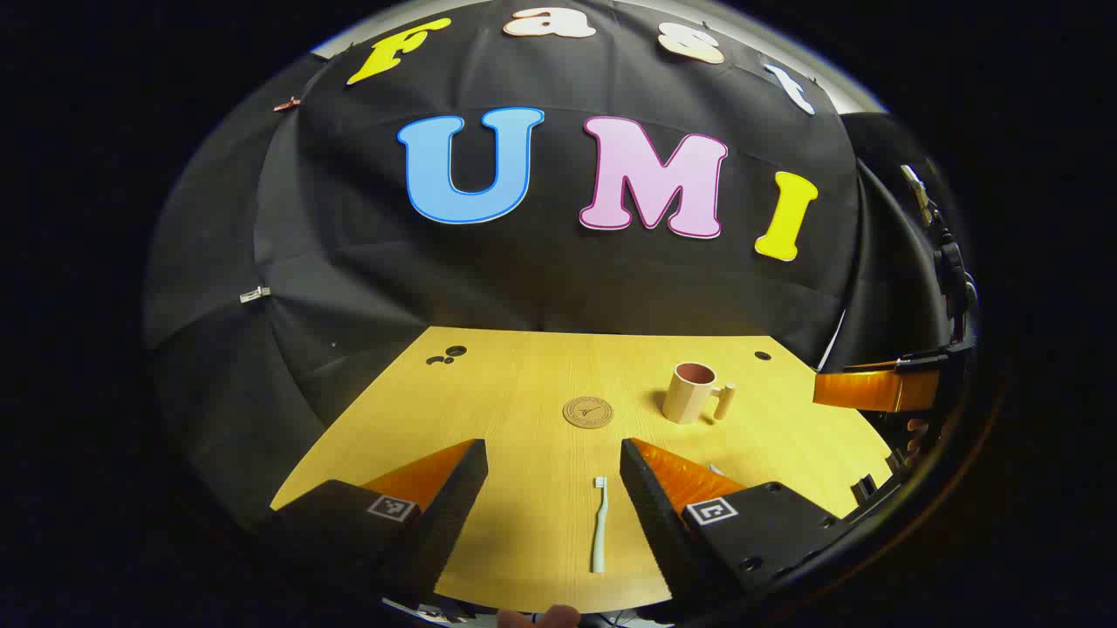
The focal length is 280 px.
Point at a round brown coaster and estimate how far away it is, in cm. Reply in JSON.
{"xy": [587, 412], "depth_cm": 46.7}
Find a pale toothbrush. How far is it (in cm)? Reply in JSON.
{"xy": [600, 527], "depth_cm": 24.5}
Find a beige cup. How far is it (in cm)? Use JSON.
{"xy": [691, 392], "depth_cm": 40.5}
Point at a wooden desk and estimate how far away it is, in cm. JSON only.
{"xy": [524, 392], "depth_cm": 51.5}
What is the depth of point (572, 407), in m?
0.48
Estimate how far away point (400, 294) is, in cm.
67.1
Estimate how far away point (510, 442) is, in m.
0.39
